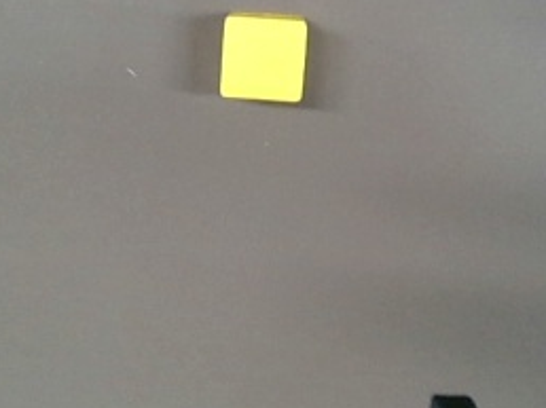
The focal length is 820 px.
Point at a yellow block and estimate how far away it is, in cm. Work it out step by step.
Pixel: (261, 45)
Edge pixels: (261, 101), (266, 16)
Size in the image = sqrt((266 - 261)^2 + (101 - 16)^2) = 85 px
Real size: about 5.1 cm
Distance from the camera = focal length * real size / size in the image = 820 * 5.1 / 85 = 49.2 cm
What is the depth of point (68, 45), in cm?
54.3
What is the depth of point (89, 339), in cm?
58.4
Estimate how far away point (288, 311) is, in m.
0.57
